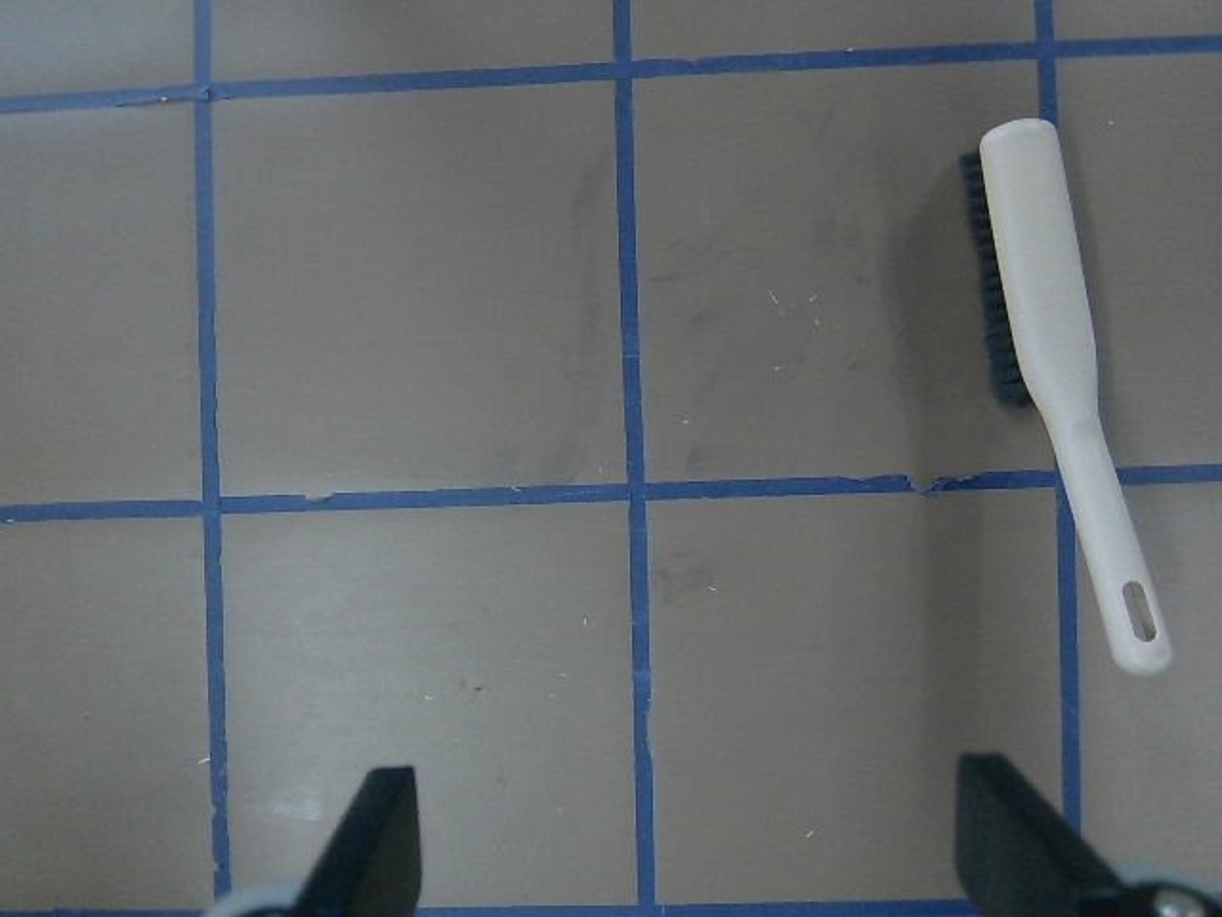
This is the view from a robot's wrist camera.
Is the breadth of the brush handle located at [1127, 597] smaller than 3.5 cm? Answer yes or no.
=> yes
